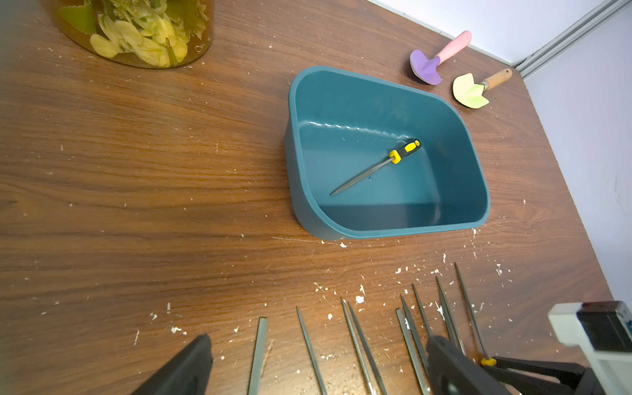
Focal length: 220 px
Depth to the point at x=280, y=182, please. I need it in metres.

0.245 metres

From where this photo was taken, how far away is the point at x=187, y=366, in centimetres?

8.1 centimetres

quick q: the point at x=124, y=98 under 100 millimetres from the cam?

No

